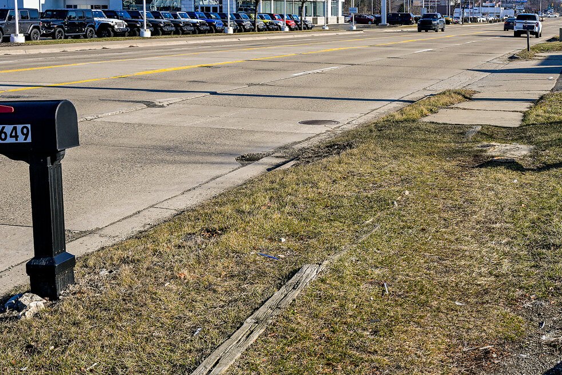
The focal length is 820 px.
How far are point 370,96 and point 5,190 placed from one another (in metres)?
9.27

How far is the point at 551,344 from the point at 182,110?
33.7ft

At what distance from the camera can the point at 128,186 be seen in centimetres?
820

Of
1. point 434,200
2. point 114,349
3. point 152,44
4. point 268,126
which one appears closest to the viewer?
point 114,349

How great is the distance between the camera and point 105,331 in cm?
426

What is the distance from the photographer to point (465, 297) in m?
4.55

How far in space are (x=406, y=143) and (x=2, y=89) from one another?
9.32 metres

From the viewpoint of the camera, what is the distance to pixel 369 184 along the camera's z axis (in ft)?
24.5

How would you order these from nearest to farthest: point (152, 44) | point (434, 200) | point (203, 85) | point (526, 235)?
point (526, 235) < point (434, 200) < point (203, 85) < point (152, 44)

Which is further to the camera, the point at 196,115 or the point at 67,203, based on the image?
the point at 196,115

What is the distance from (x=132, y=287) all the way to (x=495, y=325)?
211cm

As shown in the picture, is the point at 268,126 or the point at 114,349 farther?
the point at 268,126

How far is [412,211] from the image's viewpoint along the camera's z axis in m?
6.41

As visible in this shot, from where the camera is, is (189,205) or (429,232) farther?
(189,205)

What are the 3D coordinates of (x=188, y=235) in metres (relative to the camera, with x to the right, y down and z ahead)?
(-0.67, 0.34, 6.04)

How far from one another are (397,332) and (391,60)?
23.7 m

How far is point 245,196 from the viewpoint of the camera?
7273 mm

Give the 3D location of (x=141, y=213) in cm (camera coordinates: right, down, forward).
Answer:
(-119, 22, 717)

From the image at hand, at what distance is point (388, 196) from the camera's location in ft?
22.7

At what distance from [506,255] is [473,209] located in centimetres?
117

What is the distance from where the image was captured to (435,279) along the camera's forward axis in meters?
4.86

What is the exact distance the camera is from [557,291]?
15.0ft

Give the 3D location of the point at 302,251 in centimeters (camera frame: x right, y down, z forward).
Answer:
(15, 43, 552)
